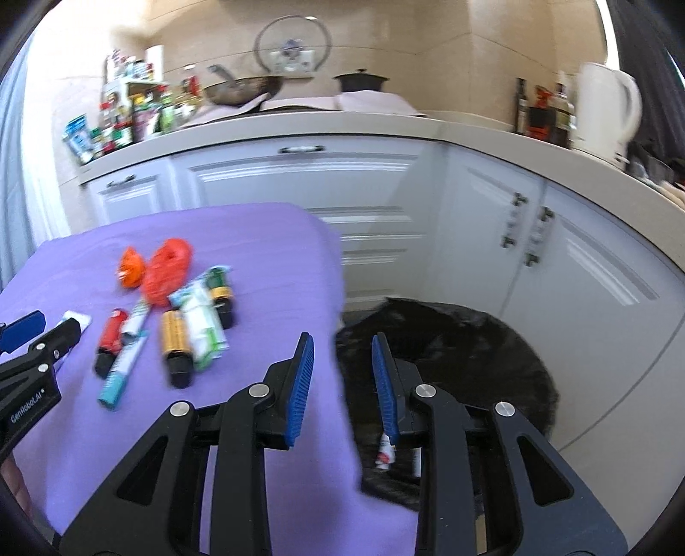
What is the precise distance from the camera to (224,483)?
4.1 centimetres

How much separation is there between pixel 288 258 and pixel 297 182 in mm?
471

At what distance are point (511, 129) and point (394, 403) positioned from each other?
101.6cm

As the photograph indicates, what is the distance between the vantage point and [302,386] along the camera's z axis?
91mm

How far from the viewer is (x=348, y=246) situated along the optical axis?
846 millimetres

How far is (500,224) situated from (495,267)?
99 mm

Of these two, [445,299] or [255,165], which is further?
[445,299]

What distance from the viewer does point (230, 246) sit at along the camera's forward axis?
32.9cm

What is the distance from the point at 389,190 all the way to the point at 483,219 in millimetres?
296

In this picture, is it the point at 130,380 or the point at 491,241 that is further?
the point at 491,241

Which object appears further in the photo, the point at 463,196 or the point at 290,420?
the point at 463,196

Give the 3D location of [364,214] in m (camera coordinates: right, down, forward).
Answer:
(0.065, -0.188, 0.788)

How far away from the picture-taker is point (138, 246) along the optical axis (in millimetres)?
340

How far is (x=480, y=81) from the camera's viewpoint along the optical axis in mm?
604

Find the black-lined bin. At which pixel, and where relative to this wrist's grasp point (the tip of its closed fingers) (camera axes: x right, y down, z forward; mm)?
(471, 355), offset (182, 78, 208)

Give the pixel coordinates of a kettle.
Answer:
(603, 110)

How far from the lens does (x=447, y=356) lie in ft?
1.157

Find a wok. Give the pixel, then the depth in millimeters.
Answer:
[244, 90], 666 millimeters

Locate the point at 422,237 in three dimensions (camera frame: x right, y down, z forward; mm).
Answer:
(263, -131, 852)

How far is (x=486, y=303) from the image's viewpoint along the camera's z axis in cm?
57.9
